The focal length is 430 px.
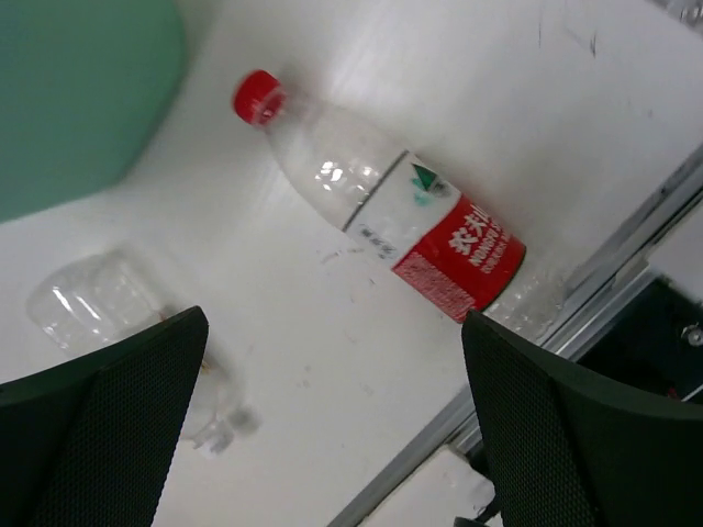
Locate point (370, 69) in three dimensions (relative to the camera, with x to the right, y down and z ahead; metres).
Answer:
(0.012, -0.126, 0.269)

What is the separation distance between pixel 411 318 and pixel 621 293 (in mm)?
140

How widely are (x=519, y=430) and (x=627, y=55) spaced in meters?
0.24

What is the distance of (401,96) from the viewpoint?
0.887ft

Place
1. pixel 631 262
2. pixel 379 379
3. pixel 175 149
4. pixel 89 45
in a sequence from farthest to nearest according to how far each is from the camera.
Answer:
pixel 379 379, pixel 175 149, pixel 631 262, pixel 89 45

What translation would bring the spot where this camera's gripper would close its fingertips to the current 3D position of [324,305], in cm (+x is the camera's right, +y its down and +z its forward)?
(-1.5, 1.1, 18.6)

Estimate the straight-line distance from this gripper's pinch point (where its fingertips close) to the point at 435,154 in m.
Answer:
0.17

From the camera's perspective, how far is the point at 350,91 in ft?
0.91

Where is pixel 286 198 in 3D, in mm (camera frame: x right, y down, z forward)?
(-48, -52, 313)

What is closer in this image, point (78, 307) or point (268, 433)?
point (78, 307)

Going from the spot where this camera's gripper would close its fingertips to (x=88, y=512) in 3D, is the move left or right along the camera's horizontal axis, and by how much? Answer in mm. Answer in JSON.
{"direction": "left", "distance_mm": 47}

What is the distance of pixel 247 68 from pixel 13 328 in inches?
14.44

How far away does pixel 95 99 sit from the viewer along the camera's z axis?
9.30 inches

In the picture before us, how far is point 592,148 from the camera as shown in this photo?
0.26 metres

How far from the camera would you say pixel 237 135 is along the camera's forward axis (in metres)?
0.30

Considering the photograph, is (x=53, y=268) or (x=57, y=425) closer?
(x=57, y=425)

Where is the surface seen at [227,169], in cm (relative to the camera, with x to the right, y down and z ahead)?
(-9.1, -7.4, 31.6)

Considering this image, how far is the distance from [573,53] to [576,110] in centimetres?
3.1

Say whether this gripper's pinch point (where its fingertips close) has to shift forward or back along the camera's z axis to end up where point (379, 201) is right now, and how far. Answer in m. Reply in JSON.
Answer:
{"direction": "forward", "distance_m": 0.097}

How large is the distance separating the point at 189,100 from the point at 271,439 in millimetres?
298

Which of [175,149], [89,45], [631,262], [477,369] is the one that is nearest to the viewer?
[477,369]

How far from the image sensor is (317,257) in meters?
0.32

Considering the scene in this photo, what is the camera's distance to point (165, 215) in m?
0.34

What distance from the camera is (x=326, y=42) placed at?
27.0cm

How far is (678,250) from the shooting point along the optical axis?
25.9 cm

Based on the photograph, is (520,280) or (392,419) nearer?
(520,280)

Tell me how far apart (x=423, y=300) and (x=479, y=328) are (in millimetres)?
184
